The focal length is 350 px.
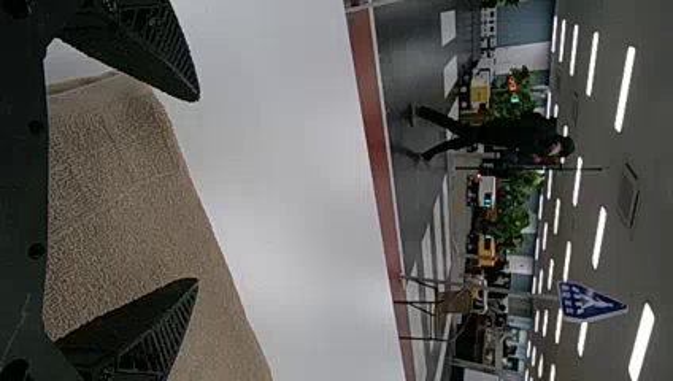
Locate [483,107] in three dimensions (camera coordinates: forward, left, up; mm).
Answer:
(7805, -3341, 1867)

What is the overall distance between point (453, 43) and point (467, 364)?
645.9 centimetres

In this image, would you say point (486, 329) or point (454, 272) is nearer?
point (454, 272)

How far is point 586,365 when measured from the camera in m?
5.899

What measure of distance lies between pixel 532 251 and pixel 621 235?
4.228m

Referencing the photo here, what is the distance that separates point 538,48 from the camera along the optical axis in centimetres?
946.9

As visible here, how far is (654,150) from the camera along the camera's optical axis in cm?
410.8

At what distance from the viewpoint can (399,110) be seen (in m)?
3.704

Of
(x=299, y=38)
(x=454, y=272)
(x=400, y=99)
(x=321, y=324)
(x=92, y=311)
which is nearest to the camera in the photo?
(x=92, y=311)

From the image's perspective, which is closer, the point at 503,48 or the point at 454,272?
the point at 454,272

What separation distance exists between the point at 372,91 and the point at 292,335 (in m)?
2.834

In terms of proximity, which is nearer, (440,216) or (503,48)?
(440,216)

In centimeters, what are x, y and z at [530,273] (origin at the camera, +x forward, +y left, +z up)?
(891.7, -507.3, -221.8)

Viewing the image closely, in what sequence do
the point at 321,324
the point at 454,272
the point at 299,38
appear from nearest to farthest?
the point at 299,38 → the point at 321,324 → the point at 454,272

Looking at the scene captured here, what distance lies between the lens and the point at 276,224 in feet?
1.218

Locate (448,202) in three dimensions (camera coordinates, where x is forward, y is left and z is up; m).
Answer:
(6.163, -2.002, -0.240)

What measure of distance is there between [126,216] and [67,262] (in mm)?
41

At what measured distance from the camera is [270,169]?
359mm

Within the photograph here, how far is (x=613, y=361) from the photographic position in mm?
5018

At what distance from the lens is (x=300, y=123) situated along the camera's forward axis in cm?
40.9

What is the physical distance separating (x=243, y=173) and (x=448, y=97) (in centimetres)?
667.0

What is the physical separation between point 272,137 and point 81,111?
18.2 cm

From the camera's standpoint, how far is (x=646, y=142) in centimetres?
432.5
